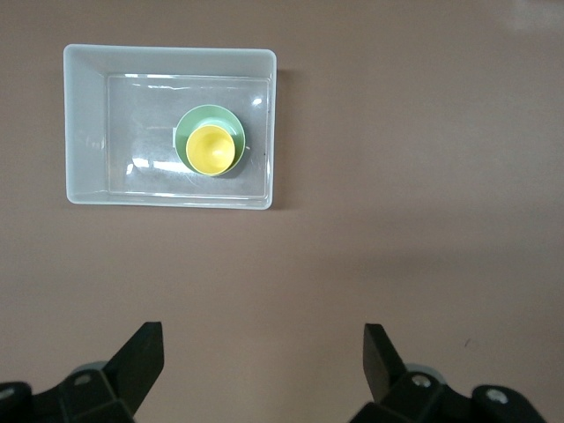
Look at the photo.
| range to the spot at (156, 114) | 0.614 m |
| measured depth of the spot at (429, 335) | 0.653 m |
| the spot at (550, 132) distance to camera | 0.619 m |
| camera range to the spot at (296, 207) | 0.630 m |
